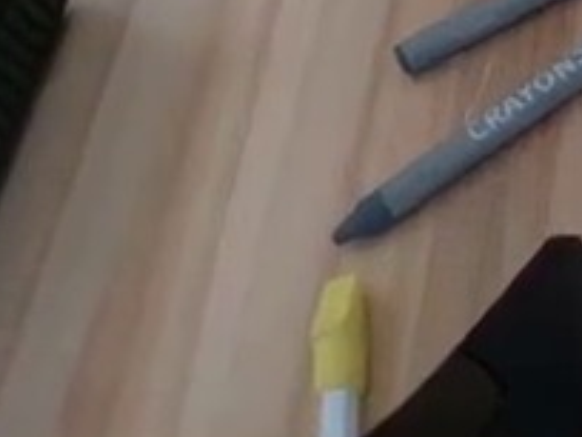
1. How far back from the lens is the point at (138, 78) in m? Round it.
0.28 m.
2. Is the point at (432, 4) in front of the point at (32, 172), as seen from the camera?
Yes.
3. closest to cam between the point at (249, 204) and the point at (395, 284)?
The point at (395, 284).
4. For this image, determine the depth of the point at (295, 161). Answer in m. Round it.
0.23 m.
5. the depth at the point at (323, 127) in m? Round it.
0.23 m.
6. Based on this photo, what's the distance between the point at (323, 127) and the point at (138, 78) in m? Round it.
0.07 m.
